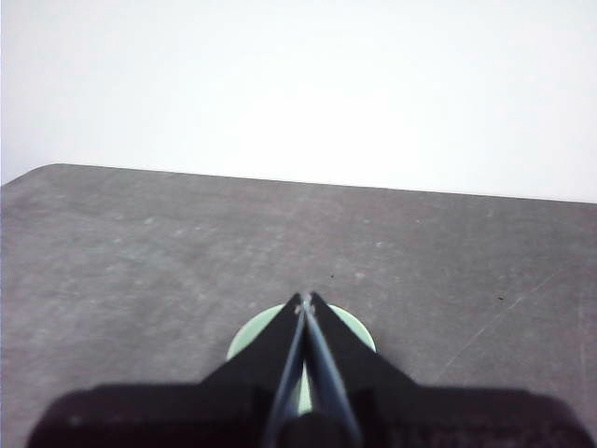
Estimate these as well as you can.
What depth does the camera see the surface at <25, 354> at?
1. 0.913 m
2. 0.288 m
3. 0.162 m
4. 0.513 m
4

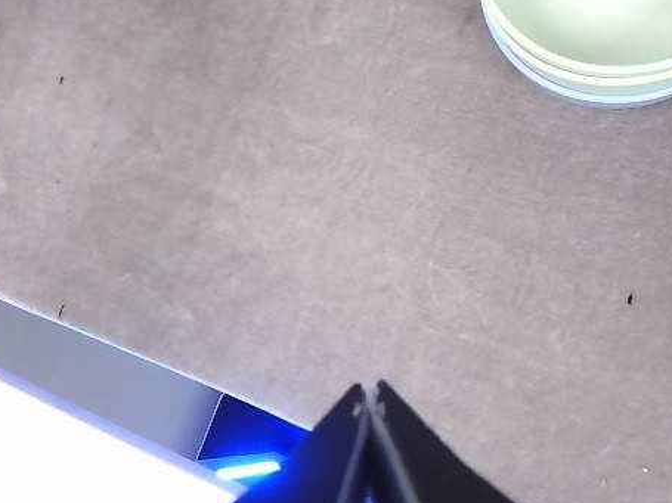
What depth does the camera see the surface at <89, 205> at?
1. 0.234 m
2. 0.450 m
2

